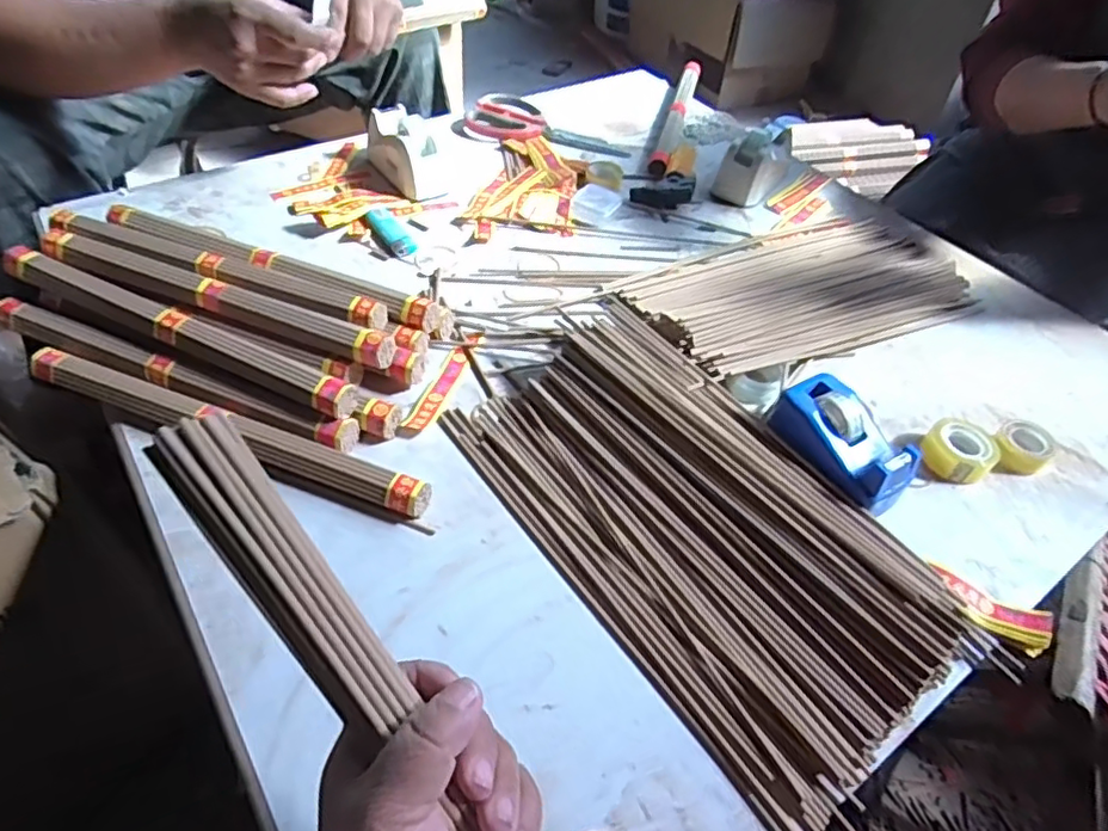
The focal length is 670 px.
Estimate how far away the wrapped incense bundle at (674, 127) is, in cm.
88.9
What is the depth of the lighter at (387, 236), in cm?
66.8
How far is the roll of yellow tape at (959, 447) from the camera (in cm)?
51.7
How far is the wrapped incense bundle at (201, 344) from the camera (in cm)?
50.5
